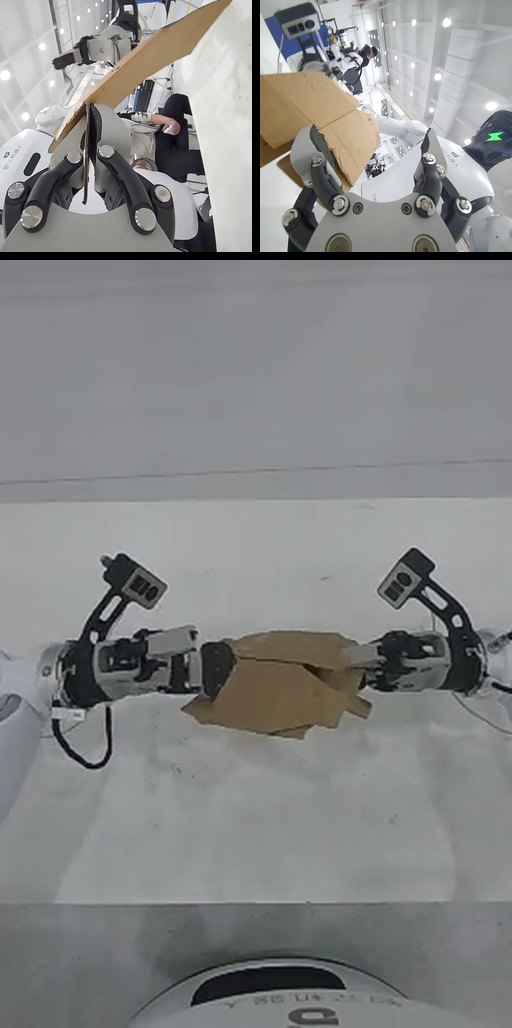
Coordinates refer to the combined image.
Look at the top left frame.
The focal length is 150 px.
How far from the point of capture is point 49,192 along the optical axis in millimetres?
64

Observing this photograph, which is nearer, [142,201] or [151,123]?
[142,201]

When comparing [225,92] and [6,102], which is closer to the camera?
[225,92]

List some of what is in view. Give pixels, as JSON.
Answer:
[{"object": "carton", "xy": [155, 45]}]

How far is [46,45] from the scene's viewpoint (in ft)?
11.428

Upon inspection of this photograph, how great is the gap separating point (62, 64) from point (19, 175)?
31.6cm

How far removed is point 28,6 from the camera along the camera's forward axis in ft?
8.984

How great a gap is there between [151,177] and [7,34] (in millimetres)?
3768

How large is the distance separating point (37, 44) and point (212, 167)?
425.9 centimetres

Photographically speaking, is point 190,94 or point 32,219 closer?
point 32,219

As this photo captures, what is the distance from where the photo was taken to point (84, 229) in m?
0.056

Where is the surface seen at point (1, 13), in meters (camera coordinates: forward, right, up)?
(2.262, -2.364, 2.159)

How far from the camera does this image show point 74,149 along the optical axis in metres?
0.089

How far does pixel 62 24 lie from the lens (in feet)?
12.385

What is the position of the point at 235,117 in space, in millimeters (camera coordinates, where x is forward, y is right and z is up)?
(277, 180, 13)

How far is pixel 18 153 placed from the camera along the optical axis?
0.380 metres

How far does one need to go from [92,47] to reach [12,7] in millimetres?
3846

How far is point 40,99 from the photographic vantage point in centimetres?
369.8
